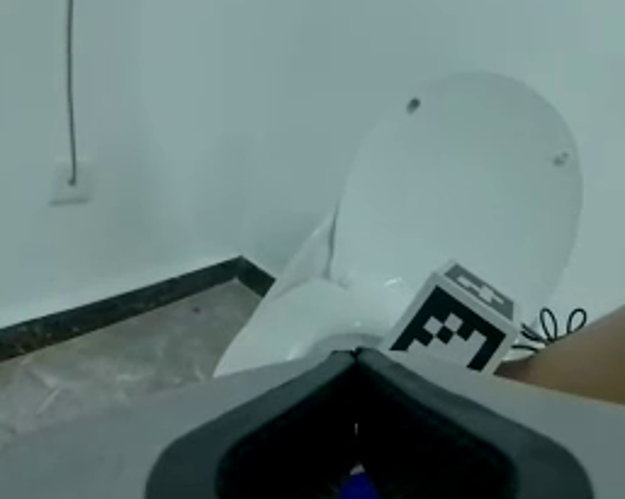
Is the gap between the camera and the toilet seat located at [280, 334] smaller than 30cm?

no

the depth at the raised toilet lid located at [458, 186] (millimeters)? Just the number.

551

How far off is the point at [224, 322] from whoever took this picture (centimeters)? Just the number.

110.0

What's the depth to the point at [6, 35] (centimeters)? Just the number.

44.7

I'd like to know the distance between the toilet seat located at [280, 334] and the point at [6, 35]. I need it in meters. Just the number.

0.647

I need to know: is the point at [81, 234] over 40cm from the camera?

yes

